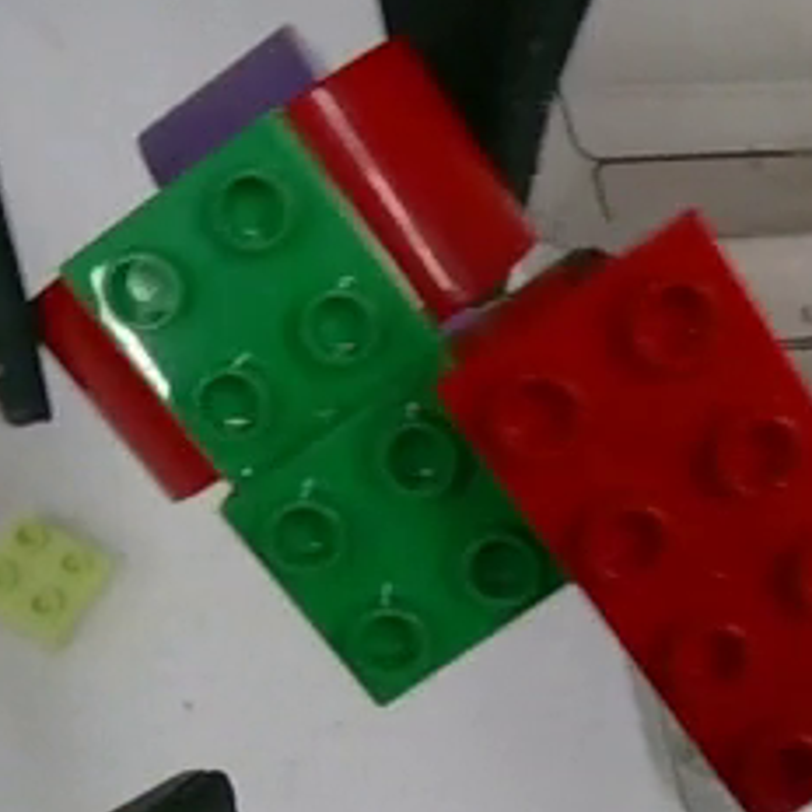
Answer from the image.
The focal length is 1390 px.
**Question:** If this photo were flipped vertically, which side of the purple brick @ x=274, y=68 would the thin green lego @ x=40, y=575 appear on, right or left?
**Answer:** left

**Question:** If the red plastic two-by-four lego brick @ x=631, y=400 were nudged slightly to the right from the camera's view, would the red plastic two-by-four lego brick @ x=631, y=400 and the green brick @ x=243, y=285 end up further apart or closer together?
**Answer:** further apart

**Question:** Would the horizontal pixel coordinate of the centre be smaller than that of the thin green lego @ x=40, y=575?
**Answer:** no

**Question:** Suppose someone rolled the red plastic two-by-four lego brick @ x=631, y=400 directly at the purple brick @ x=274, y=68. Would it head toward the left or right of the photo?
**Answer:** left

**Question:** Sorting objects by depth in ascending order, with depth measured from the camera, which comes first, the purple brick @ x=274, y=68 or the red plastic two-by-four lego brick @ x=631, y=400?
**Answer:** the red plastic two-by-four lego brick

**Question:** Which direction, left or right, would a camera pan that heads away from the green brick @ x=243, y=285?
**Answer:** right

